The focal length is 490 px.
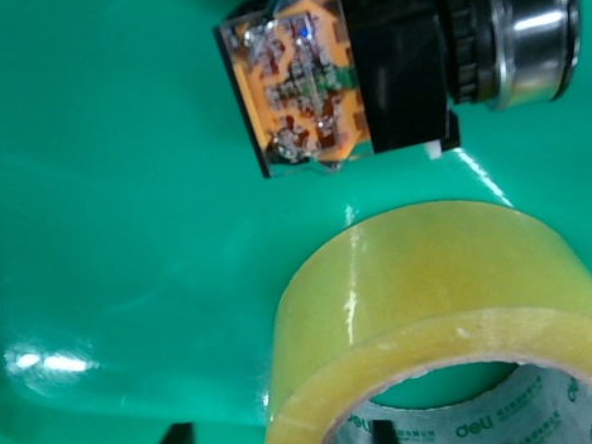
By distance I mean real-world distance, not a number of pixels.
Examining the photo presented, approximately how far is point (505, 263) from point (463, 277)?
12 millimetres

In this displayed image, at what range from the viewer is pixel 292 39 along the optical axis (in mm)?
93

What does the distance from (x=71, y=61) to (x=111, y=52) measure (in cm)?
1.0

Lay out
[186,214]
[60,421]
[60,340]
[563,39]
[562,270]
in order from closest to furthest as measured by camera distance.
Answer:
1. [563,39]
2. [562,270]
3. [186,214]
4. [60,340]
5. [60,421]

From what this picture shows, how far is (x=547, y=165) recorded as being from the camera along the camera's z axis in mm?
133

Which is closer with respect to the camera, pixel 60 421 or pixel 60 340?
pixel 60 340

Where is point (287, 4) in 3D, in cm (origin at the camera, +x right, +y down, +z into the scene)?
(-0.1, -3.9, 9.1)

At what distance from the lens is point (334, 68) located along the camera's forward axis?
95 mm

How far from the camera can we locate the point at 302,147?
104 mm

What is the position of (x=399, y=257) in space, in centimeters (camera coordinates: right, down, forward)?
(2.7, 0.9, 12.6)

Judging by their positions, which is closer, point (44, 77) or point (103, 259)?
point (44, 77)

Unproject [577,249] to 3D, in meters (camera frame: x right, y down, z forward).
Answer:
(0.087, 0.009, 0.147)

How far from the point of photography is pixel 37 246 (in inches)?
5.83

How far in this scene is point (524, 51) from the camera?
9.2 cm

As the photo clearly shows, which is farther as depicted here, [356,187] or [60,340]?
[60,340]

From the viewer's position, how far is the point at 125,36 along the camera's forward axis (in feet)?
0.384

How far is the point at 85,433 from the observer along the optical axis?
19.1cm

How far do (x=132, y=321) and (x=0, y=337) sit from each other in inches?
1.84

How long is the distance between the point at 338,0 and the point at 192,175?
0.063m

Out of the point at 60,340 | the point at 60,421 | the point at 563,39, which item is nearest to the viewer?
the point at 563,39

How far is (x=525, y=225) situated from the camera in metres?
0.136
